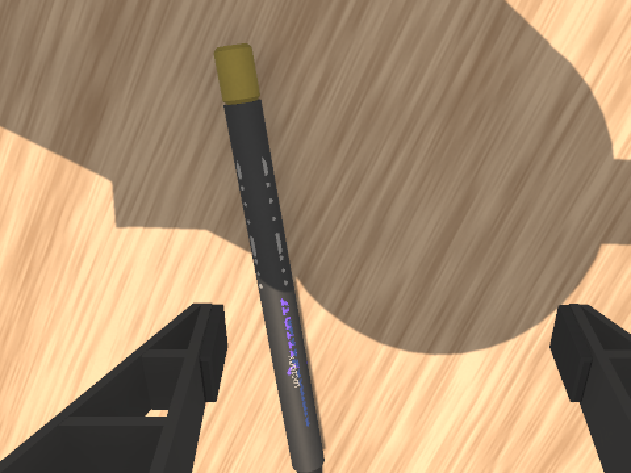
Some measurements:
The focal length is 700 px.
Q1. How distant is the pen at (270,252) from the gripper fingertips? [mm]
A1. 51

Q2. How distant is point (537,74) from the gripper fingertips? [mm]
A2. 76

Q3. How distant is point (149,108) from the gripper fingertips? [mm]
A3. 87

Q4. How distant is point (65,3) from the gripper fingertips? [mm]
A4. 113

